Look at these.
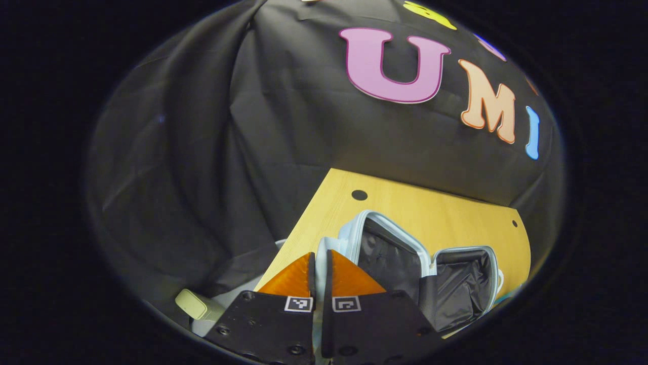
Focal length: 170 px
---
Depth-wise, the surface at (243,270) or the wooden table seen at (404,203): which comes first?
wooden table seen at (404,203)
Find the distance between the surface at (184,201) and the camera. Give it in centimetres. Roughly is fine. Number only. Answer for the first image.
38
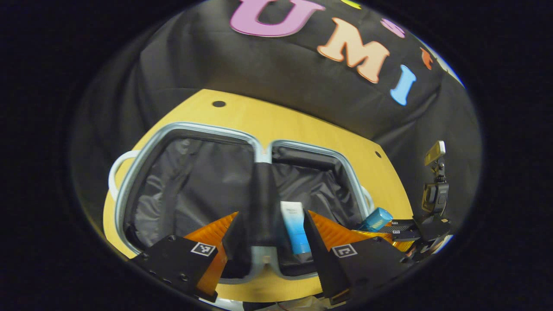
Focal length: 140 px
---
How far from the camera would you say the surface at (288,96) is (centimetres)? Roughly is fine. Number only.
52
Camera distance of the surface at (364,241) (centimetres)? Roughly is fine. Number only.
6
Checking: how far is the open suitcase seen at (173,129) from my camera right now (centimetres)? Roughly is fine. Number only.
22
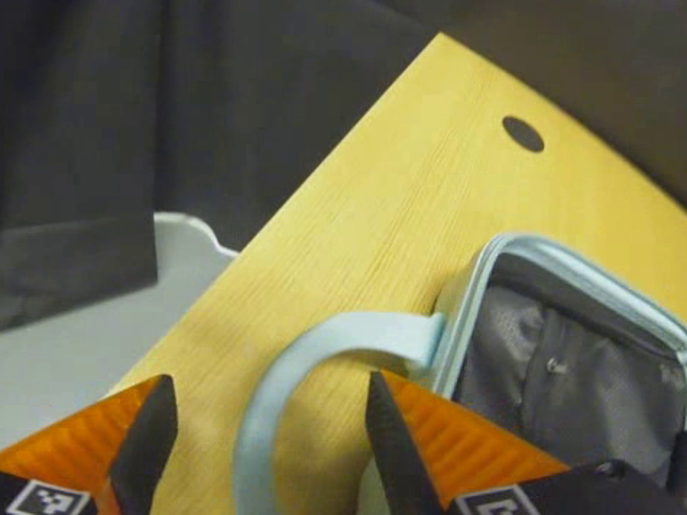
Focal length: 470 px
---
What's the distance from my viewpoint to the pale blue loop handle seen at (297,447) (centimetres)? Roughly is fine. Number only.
19
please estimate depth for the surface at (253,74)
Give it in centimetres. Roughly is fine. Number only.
58
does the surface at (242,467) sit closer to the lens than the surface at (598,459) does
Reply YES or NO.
YES
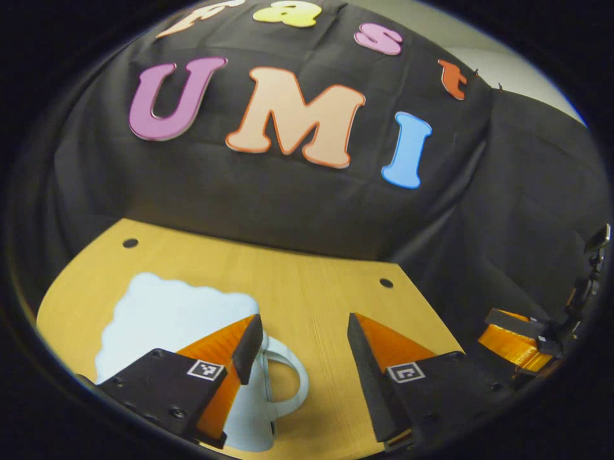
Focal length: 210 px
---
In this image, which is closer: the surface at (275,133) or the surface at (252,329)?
surface at (252,329)
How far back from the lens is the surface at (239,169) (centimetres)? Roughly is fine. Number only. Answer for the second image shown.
24
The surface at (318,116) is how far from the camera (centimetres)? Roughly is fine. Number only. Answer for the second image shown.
60
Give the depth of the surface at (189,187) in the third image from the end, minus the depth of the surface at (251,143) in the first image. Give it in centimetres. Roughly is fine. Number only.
-36
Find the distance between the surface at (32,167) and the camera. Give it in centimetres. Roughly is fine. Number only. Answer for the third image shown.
48
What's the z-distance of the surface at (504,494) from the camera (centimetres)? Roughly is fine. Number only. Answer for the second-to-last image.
8
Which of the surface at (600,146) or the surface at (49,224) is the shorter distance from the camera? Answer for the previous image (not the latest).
surface at (600,146)
